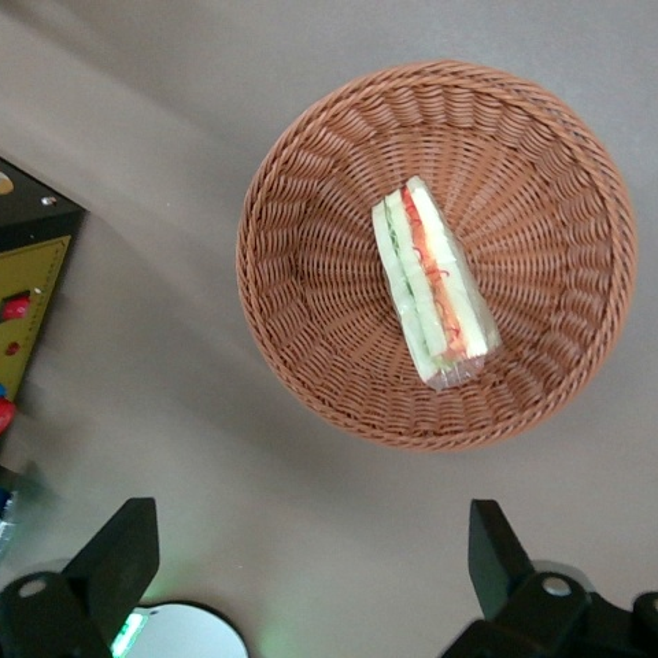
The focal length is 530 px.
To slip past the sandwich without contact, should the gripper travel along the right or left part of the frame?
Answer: Left
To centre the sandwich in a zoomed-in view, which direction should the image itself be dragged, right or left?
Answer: Left
